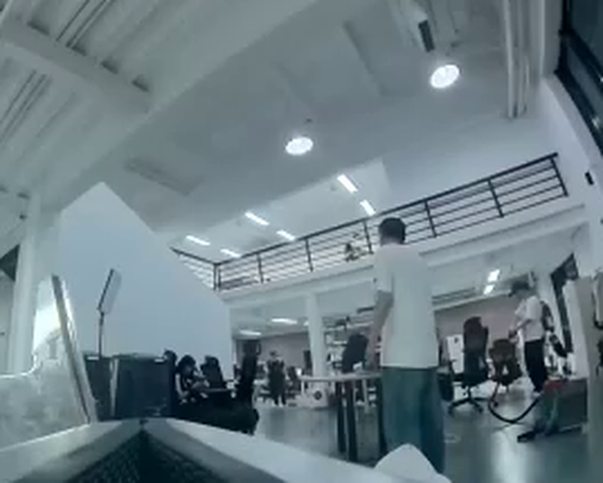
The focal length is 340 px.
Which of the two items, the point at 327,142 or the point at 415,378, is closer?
the point at 415,378

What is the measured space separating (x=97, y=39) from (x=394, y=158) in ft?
21.02

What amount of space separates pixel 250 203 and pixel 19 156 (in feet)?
17.97

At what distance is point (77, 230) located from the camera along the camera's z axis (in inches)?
115.81

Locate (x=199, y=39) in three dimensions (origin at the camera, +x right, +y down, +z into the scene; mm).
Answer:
(-465, -1104, 1655)

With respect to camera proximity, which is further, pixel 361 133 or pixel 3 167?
pixel 361 133

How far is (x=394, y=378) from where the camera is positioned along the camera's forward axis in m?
2.07

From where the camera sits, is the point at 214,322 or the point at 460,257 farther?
the point at 460,257

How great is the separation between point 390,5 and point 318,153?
3235 millimetres

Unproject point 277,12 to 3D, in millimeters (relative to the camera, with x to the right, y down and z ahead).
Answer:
(-32, -1062, 1486)

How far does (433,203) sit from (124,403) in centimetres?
607.9

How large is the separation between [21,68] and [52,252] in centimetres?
167.0

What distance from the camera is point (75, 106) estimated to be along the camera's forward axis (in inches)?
71.08

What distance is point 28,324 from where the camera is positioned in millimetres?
2025

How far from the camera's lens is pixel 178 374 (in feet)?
12.08

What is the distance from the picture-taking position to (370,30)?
15.963 feet

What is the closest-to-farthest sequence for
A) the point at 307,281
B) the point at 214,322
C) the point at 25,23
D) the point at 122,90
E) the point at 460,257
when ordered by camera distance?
the point at 25,23
the point at 122,90
the point at 214,322
the point at 460,257
the point at 307,281

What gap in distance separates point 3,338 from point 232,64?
5.34 metres

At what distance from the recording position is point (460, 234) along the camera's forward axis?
616.3 cm

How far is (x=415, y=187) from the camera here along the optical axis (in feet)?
23.22

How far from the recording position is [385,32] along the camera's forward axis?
493.2cm

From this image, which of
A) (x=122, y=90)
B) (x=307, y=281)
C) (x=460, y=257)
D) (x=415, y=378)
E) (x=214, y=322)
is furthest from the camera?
(x=307, y=281)

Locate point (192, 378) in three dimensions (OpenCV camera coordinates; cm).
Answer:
(-119.7, 165.3, 374.8)
